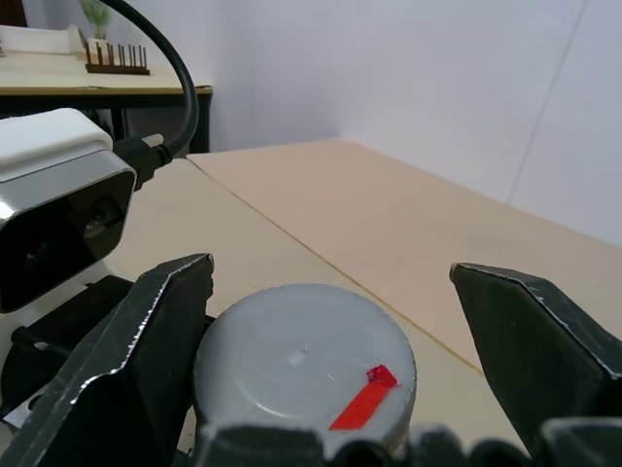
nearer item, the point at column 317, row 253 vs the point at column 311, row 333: point at column 311, row 333
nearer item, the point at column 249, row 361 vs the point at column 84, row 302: point at column 249, row 361
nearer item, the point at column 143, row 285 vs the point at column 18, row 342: point at column 143, row 285
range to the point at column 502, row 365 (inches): 3.1
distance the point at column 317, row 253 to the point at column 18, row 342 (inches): 12.7
